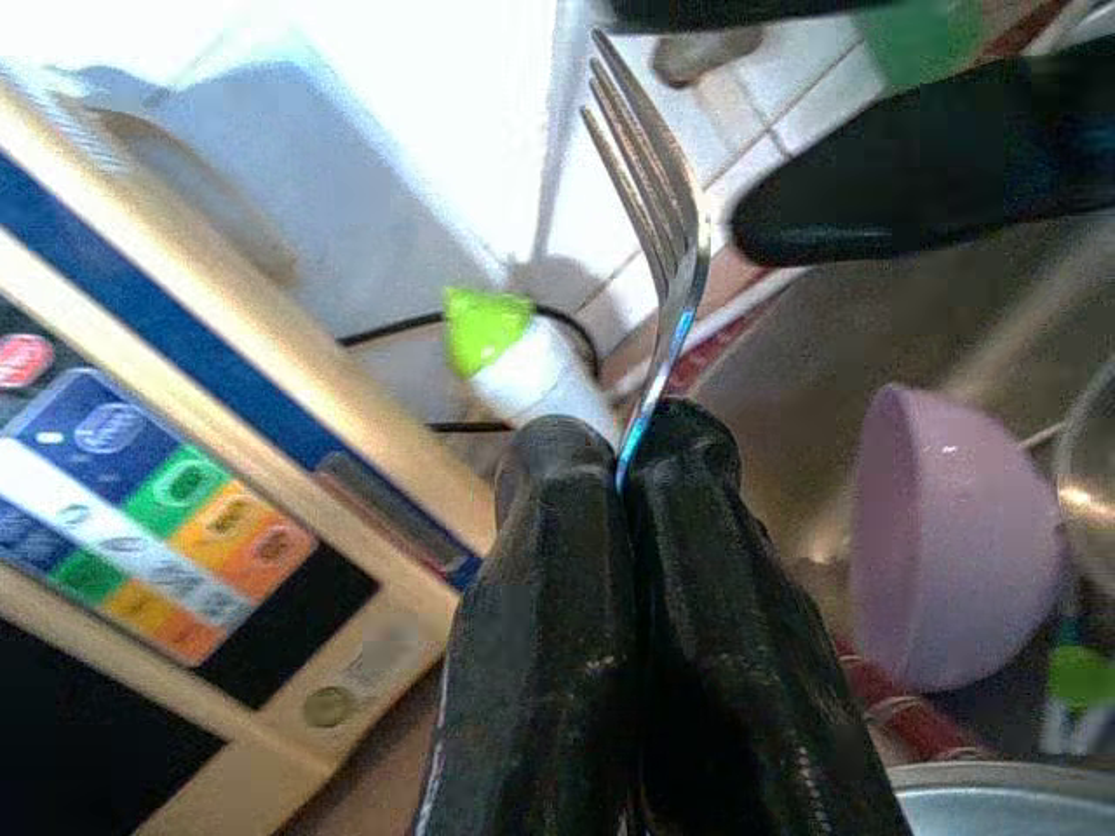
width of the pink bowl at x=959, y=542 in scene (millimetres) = 102
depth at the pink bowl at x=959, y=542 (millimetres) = 265
